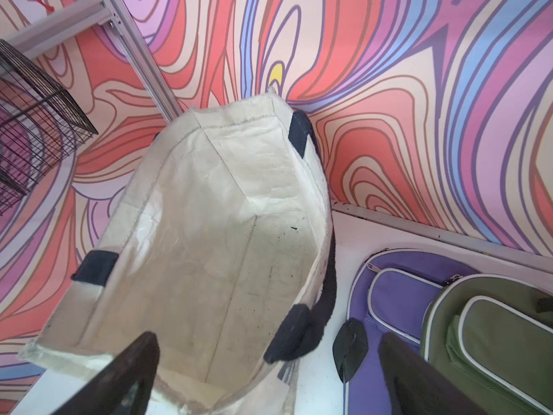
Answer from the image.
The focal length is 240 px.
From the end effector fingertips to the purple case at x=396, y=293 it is 0.30 metres.
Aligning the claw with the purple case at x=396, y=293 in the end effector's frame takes 0.18 metres right and 0.15 metres down.
